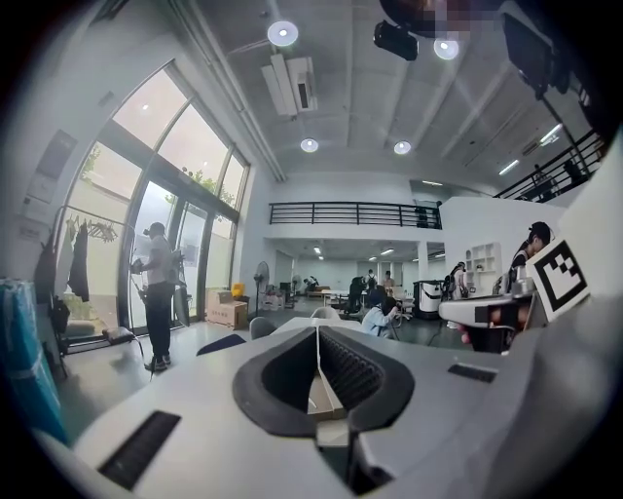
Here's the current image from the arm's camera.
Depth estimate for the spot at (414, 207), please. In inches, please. Approximately 170.9 in.
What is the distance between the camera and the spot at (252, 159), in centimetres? About 375.9 cm from the camera.
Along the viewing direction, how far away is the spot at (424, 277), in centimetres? Somewhere near 389.6 cm.
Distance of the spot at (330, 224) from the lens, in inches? It's about 176.8 in away.
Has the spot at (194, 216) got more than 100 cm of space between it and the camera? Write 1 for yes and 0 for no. 1
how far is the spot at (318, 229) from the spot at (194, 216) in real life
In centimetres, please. About 327.8 cm, straight-line.
